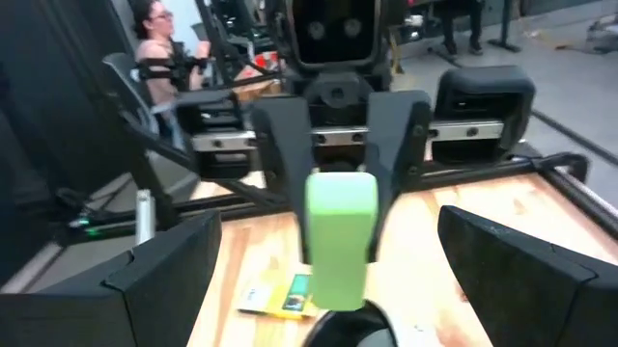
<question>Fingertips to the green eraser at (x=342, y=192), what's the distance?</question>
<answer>around 0.016 m</answer>
